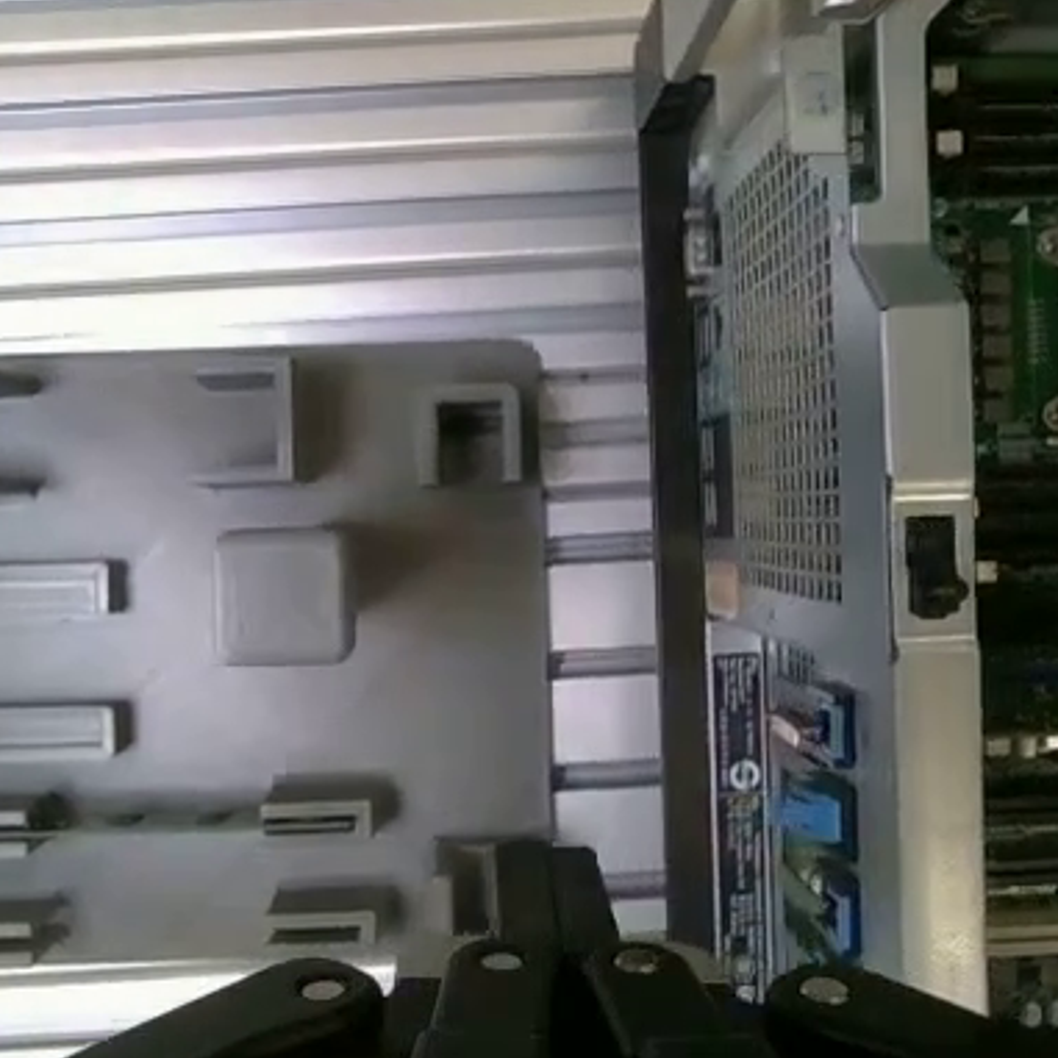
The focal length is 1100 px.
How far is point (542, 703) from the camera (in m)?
0.37
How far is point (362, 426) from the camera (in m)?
0.37
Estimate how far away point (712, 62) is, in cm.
31.0
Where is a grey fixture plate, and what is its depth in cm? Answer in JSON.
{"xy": [109, 515], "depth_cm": 36.7}
